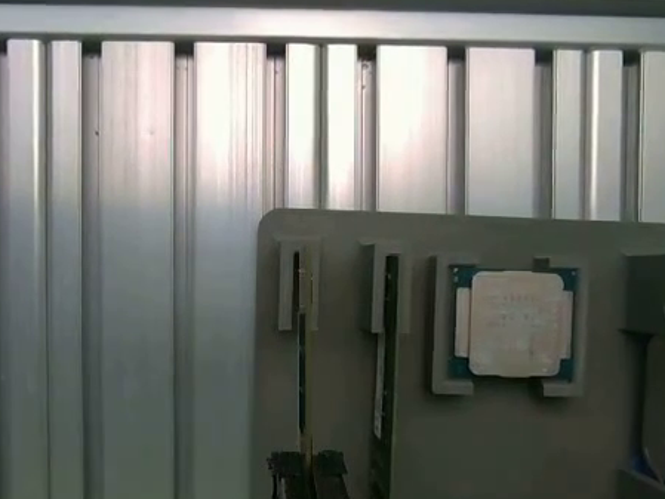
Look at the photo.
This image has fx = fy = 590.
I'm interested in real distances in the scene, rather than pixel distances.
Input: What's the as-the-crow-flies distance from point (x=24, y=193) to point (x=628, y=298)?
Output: ~10 inches.
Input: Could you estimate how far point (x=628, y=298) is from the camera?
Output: ~10 inches.
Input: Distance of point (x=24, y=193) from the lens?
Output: ~10 inches.
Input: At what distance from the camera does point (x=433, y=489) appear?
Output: ~10 inches.
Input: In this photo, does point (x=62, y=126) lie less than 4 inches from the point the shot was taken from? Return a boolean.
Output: False
